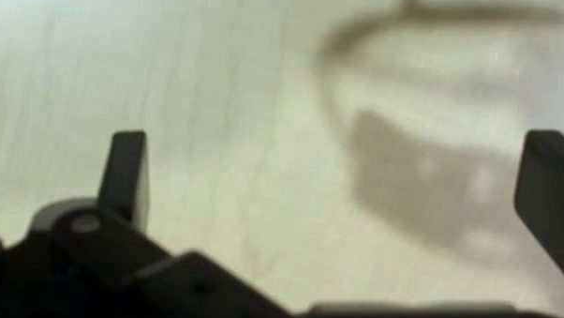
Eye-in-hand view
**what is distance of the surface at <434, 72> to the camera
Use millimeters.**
338 mm

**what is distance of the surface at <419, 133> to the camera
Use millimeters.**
346 mm

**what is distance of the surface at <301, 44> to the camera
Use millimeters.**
332 mm

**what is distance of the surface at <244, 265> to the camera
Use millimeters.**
361 mm

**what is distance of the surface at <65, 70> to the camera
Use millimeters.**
332 mm

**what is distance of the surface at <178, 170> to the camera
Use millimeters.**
347 mm

